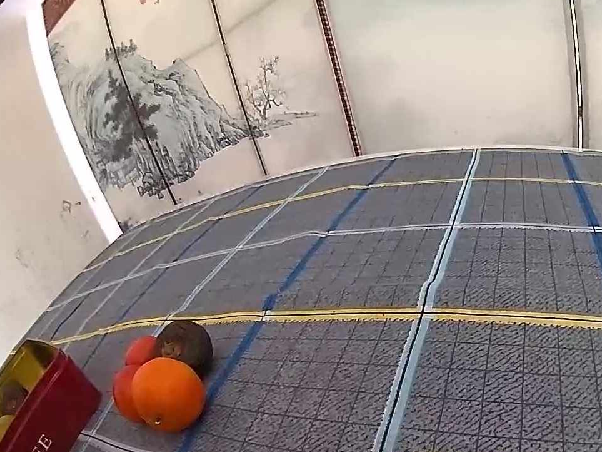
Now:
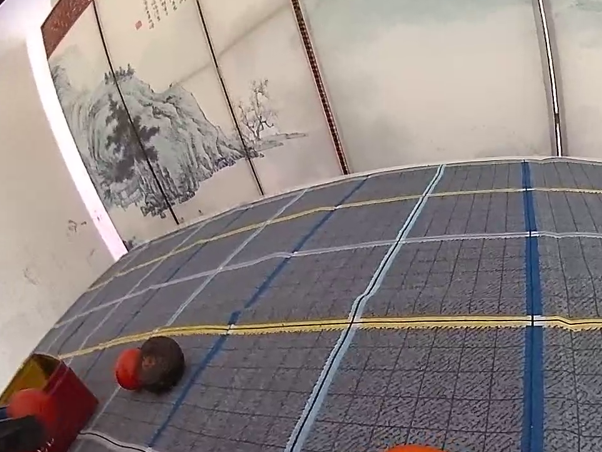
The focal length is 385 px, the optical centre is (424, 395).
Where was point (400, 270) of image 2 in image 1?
[464, 257]
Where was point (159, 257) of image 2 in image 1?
[163, 235]
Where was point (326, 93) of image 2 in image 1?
[342, 72]
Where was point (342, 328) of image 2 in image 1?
[411, 319]
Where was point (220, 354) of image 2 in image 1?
[256, 344]
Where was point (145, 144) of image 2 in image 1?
[145, 122]
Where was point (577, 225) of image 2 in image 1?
out of view
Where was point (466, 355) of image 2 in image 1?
[564, 357]
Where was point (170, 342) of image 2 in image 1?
[197, 328]
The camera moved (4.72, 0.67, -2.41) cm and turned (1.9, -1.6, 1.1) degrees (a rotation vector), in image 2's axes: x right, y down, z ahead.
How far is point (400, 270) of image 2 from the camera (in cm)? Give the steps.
Match in image 1: (464, 257)
Lens distortion: too large to triangulate
Depth by eye ≈ 25.7 cm
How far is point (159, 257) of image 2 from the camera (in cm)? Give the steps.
Match in image 1: (163, 235)
Lens distortion: too large to triangulate
Depth by eye ≈ 48.4 cm
